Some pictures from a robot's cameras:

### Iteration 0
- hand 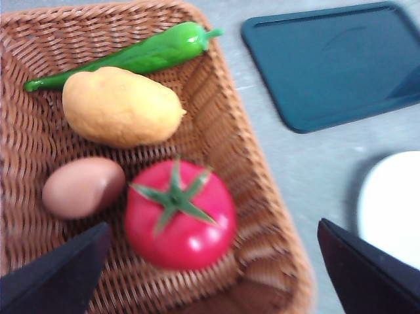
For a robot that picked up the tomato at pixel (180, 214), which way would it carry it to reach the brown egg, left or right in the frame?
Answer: Left
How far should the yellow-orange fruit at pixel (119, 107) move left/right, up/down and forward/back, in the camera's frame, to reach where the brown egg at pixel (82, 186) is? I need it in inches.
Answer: Left: 1.0 inches, down: 2.4 inches, back: 0.4 inches

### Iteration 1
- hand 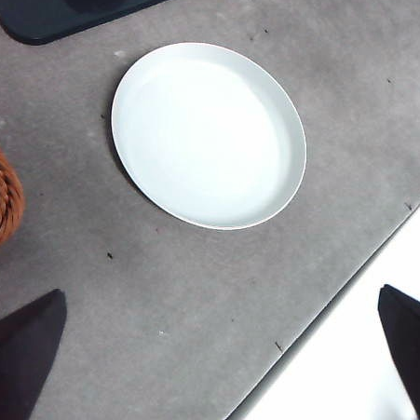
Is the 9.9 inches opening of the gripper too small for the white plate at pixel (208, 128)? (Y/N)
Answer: N
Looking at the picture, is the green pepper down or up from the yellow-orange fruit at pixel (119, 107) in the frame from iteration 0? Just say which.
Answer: Up
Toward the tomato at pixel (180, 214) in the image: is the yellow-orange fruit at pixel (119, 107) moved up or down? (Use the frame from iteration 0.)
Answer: Down
